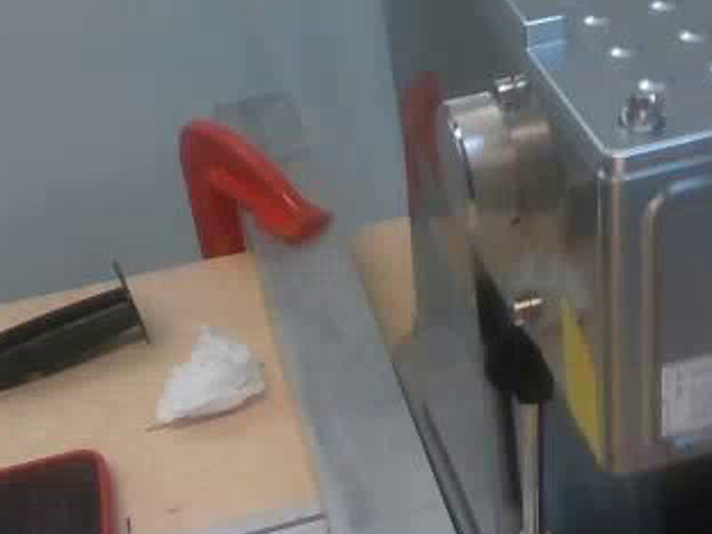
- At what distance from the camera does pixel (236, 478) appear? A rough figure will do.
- About 688 millimetres.
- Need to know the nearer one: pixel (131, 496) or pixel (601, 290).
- Pixel (601, 290).
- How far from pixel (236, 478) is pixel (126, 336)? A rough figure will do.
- About 138 millimetres.
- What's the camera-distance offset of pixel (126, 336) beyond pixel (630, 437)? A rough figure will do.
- About 441 millimetres.
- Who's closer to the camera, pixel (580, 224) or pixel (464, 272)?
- Pixel (580, 224).
